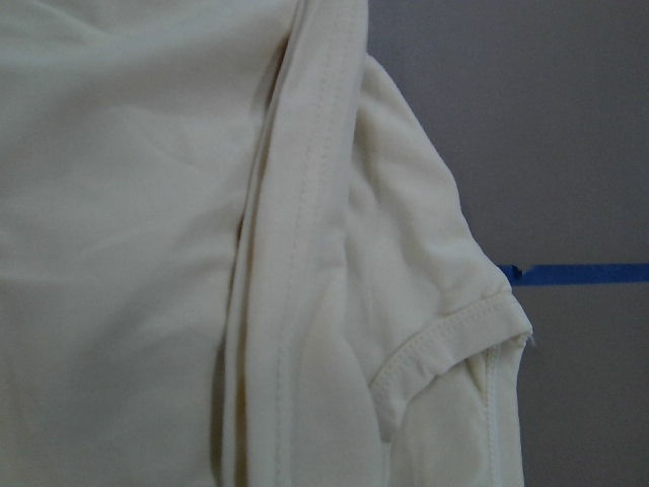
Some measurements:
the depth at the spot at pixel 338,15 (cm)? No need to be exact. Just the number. 19
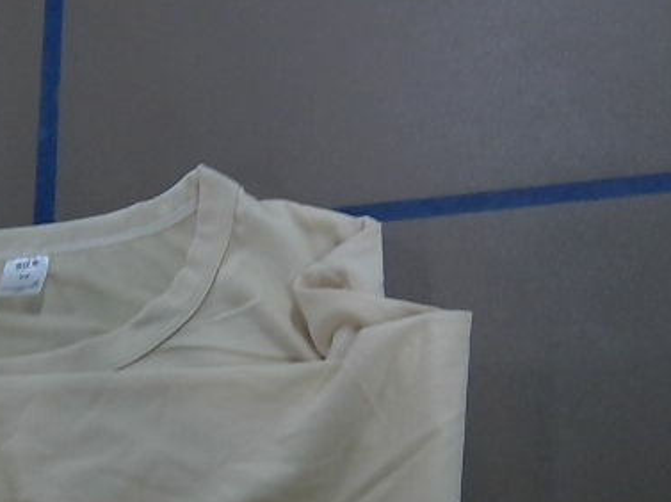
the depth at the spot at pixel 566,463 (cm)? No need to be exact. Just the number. 33
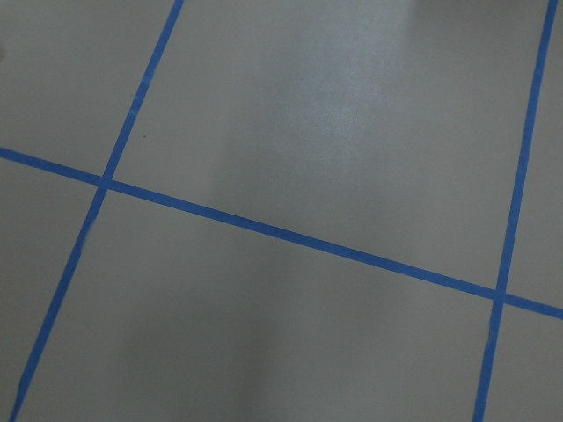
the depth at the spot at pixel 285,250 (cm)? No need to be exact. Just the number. 39
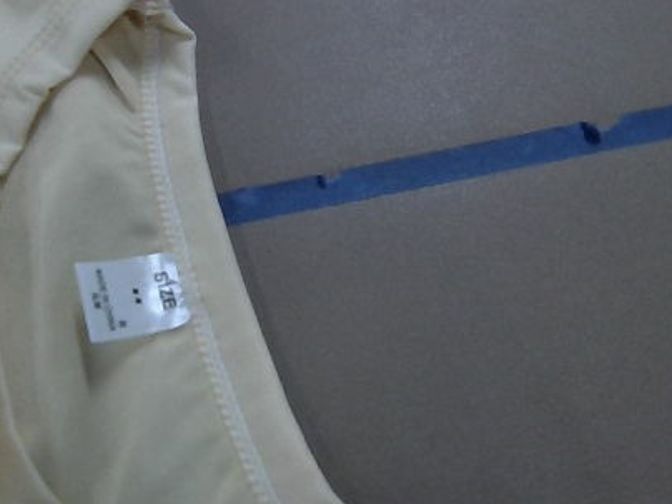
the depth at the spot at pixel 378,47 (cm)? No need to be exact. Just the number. 22
